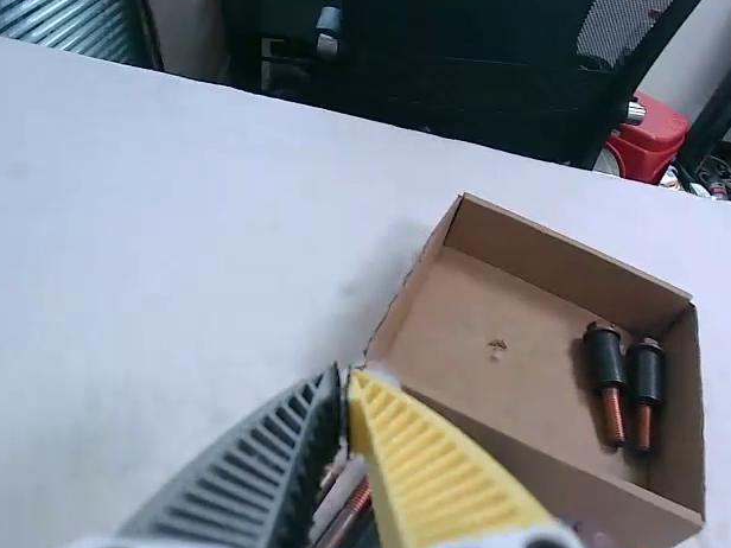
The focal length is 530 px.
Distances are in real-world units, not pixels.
> Between pixel (679, 203) and pixel (44, 518), how far is it?
0.484m.
> Is pixel (44, 518) more distant from the camera than 0.09m? Reply YES or NO.
YES.
> what is distance of pixel (572, 147) to the camera
0.833m.
> Figure out the depth difference between pixel (679, 203) and the closer pixel (513, 222)
0.117m.
> How far is pixel (648, 376) from me, looking through this camera?
0.292m.
> which is nearer, pixel (303, 276) or pixel (285, 186)
Pixel (303, 276).
> What's the straight distance from pixel (303, 276) over to pixel (572, 147)?
0.658m.
> Length of the straight line joining pixel (285, 186) and pixel (513, 222)?
0.155m.
